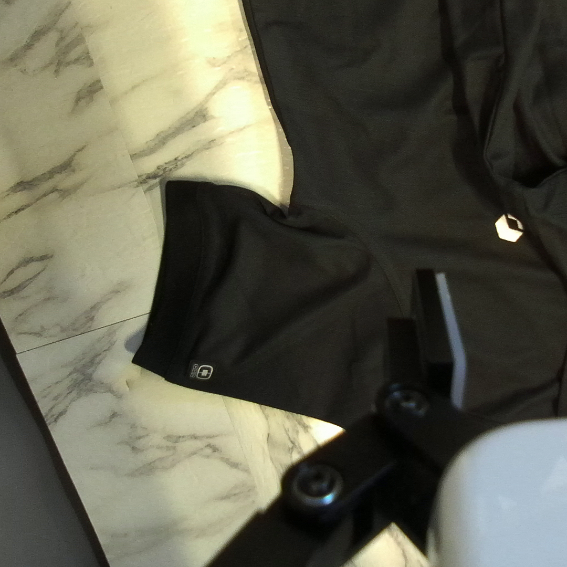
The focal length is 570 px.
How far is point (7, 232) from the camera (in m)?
0.451
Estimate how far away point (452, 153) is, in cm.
41.0
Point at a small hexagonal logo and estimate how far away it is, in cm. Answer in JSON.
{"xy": [510, 229], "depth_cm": 41.8}
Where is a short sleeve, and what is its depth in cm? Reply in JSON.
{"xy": [277, 304], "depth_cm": 44.3}
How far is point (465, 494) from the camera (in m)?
0.070
